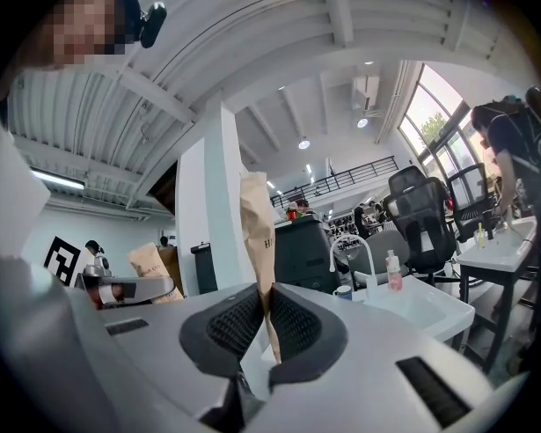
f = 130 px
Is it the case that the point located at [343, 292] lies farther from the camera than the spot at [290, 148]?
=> no
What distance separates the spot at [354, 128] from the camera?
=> I'd estimate 16.2 feet.
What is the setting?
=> A large indoor workspace with high ceilings
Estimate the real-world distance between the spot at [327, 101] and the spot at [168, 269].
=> 21.8 feet
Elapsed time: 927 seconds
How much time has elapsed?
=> 927 seconds
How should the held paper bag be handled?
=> Grip it gently so the paper doesn't crush or tear.
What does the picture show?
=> A black gripper holds a brown paper bag near a white sink with a faucet, with office chairs and people in a large room behind.
